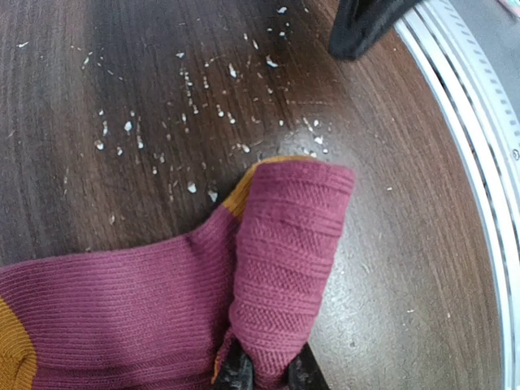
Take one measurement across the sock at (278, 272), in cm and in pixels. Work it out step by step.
Actual size ≈ 2.6 cm
Opposite edges: (237, 261), (324, 285)
Size in the image = √((324 - 237)² + (285 - 261)²) = 90 px
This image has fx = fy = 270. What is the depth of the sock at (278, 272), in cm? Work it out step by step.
Depth = focal length × actual size / size in the image = 270 × 2.6 / 90 = 7.8 cm
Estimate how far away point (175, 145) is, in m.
0.109
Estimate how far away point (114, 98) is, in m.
0.106
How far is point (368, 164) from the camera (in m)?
0.130
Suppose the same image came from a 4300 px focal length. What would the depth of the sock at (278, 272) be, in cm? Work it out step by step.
Depth = focal length × actual size / size in the image = 4300 × 2.6 / 90 = 124.2 cm
